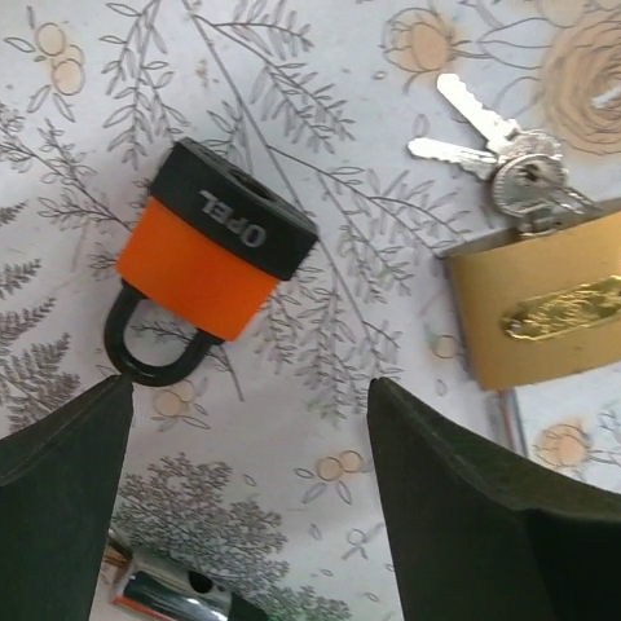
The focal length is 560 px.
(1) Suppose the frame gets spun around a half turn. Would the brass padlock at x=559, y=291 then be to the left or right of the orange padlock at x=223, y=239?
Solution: left
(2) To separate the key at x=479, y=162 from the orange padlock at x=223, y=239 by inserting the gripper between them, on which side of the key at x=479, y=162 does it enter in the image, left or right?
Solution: left
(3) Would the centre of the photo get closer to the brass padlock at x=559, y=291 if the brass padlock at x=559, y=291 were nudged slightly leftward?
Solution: yes
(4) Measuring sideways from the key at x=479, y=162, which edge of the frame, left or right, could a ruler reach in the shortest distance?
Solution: right
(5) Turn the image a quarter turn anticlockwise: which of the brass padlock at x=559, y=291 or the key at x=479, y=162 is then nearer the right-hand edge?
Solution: the brass padlock
